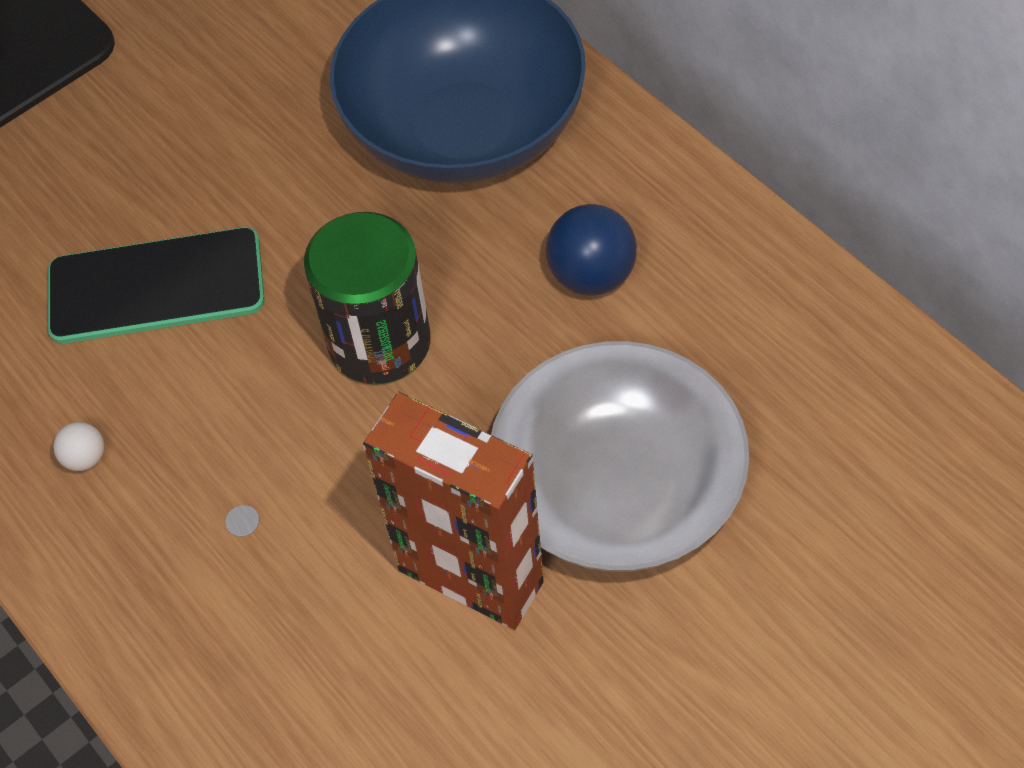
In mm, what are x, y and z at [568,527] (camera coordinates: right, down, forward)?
(37, 94, 1025)

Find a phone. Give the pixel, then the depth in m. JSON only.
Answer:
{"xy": [154, 285], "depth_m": 1.141}

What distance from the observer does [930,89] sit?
1.292 meters

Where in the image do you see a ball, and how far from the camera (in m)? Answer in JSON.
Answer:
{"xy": [591, 249], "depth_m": 1.074}

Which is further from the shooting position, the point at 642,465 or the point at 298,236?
the point at 298,236

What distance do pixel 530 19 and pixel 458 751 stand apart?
1.878 ft

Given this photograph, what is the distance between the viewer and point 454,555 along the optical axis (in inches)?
37.06

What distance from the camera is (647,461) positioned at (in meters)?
1.050

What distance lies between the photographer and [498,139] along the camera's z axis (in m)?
1.200

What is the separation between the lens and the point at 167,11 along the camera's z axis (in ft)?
4.246

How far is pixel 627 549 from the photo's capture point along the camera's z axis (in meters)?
1.011

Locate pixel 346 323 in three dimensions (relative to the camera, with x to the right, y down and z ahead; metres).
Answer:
(-0.109, -0.040, 1.028)

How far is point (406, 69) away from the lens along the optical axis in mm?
1229

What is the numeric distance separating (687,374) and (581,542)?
136mm

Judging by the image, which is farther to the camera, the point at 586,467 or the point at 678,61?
the point at 678,61

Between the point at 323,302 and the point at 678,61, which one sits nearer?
the point at 323,302

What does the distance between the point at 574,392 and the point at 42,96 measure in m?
0.513

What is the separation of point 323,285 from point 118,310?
8.07 inches

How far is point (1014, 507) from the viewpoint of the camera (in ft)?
3.354
